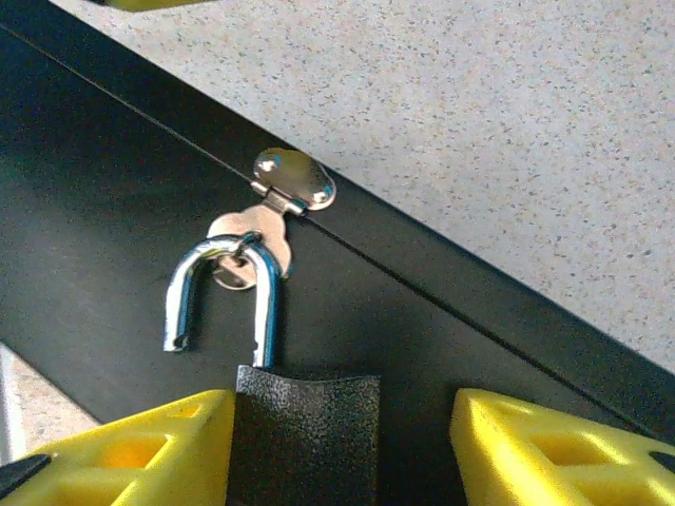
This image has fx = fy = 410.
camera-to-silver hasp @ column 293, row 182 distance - 10.3 cm
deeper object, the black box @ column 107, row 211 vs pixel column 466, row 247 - pixel column 466, row 247
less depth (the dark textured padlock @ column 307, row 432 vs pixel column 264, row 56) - the dark textured padlock @ column 307, row 432
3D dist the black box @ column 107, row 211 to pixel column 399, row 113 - 24.1 cm
